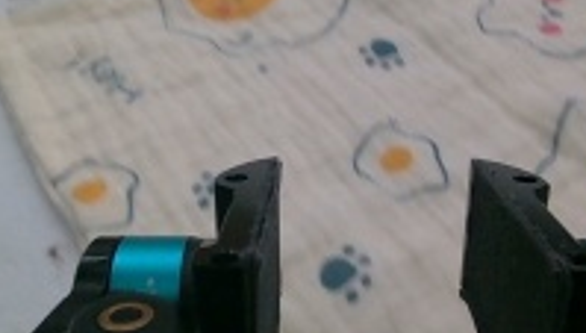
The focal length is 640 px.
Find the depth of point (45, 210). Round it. 0.19m
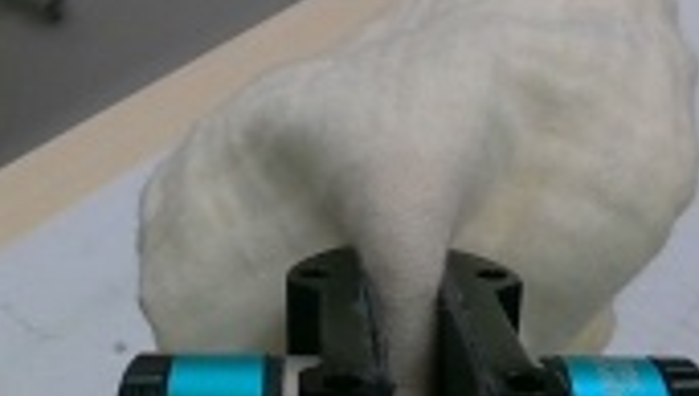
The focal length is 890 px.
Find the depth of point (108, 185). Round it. 0.46m
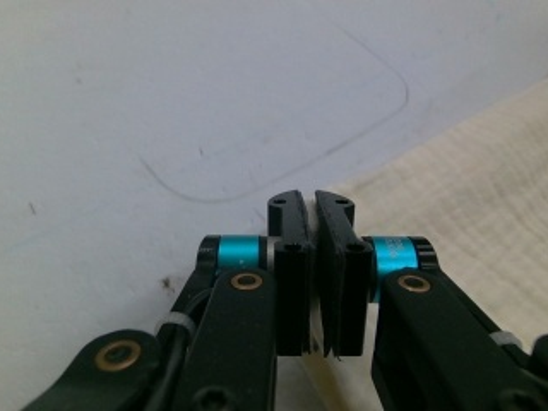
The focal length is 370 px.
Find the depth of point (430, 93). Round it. 0.20m
